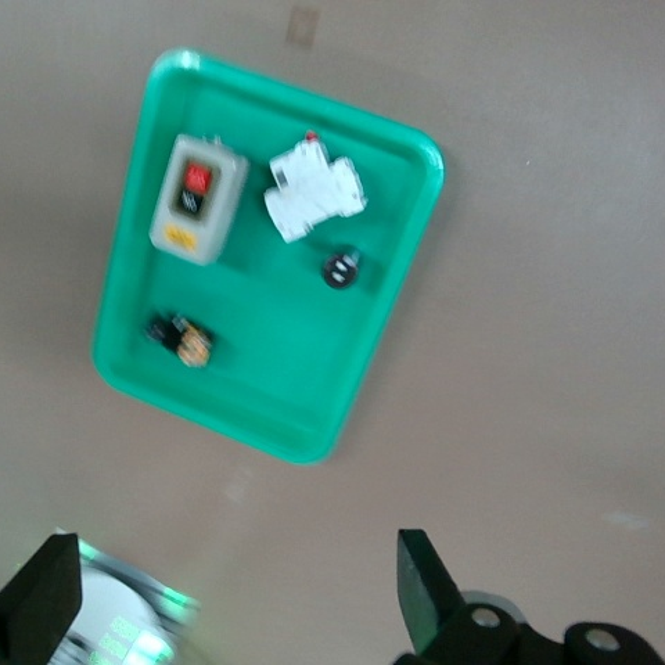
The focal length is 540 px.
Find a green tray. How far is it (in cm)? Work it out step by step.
Position in the image: (294, 342)
Edges: (193, 420), (310, 91)
Size in the image = sqrt((310 - 193)^2 + (420 - 91)^2) = 349 px
Real size: about 32.9 cm
Depth = focal length * real size / size in the image = 540 * 32.9 / 349 = 50.9 cm
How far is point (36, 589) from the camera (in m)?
0.123
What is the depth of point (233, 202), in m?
0.469
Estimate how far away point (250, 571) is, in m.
0.642
